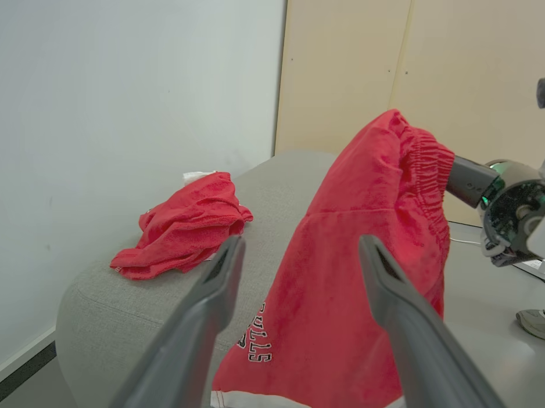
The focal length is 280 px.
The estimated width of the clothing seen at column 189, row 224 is 10 centimetres.
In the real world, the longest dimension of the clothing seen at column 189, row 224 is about 19 centimetres.
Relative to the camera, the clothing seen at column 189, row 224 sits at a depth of 37 centimetres.
